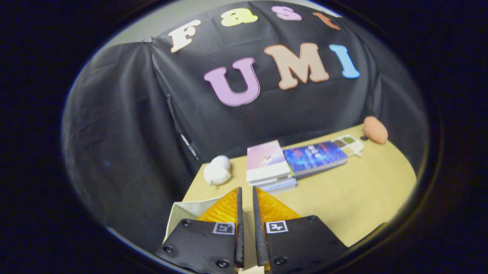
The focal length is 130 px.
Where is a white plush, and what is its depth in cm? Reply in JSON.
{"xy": [217, 170], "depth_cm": 54.0}
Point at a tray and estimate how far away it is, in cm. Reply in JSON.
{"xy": [349, 144], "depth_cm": 50.1}
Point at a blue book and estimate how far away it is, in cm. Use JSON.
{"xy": [314, 157], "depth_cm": 47.2}
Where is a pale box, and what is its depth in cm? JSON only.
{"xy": [187, 213], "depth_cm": 31.8}
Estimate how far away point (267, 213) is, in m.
0.09
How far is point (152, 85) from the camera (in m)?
0.57
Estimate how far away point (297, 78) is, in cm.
59.7
